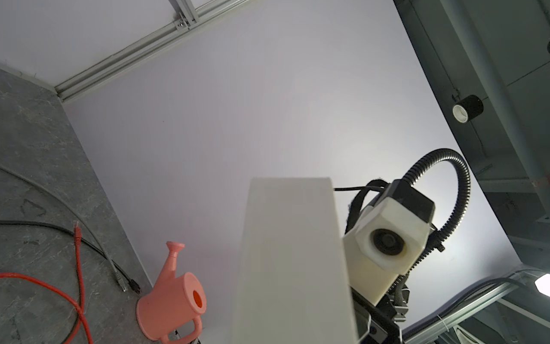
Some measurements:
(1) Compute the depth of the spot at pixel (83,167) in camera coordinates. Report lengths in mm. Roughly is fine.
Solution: 702 mm.
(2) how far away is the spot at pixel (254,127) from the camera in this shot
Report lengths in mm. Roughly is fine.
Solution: 834 mm.
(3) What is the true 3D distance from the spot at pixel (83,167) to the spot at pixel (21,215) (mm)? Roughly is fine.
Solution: 237 mm.
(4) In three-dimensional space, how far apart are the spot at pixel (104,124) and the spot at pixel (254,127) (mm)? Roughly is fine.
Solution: 410 mm.
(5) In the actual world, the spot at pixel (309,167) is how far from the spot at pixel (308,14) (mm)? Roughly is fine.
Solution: 408 mm.
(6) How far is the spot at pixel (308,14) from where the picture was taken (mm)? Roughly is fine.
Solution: 843 mm.
